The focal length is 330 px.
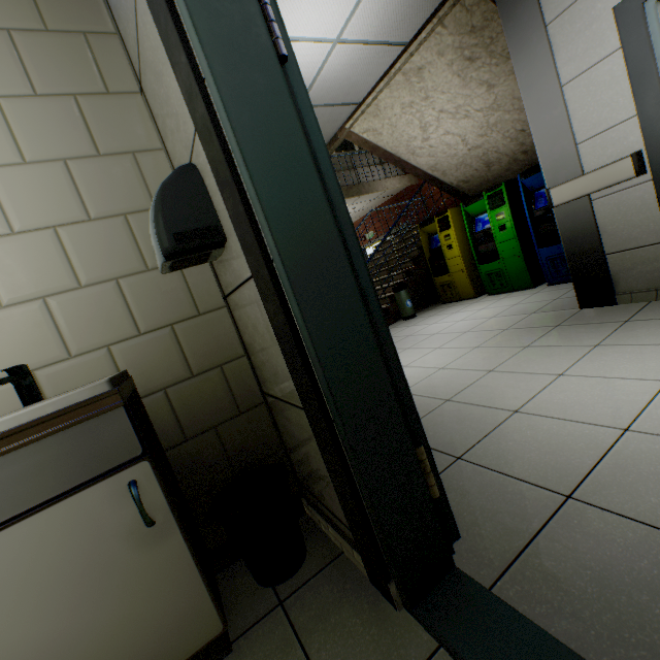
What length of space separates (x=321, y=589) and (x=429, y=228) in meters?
5.97

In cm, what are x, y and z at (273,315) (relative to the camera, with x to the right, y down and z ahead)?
(-17, -5, 99)

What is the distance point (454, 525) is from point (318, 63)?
4.26m

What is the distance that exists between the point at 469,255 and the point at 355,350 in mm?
5512

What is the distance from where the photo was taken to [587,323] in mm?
2791

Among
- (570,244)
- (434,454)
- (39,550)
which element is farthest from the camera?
(570,244)

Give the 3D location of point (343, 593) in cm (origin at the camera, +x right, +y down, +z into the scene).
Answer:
(5, 92, 115)

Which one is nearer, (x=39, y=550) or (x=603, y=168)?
(x=39, y=550)

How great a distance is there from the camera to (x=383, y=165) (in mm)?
10188

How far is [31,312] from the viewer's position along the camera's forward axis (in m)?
1.24

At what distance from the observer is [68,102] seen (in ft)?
4.37

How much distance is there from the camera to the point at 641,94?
2.38 meters

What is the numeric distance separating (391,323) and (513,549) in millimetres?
5264

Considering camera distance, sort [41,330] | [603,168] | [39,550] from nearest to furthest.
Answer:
[39,550], [41,330], [603,168]

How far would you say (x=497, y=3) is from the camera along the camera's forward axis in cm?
289

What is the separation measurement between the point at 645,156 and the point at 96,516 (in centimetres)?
389

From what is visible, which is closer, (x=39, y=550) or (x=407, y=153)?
(x=39, y=550)

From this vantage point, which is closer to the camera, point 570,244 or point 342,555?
point 342,555

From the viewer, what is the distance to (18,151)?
1251mm

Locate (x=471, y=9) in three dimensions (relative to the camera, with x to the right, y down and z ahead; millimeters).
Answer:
(1409, -3182, 3279)

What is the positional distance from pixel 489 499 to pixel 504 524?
137 mm

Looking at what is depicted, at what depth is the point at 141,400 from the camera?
4.50 ft

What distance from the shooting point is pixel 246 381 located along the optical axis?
5.22 ft
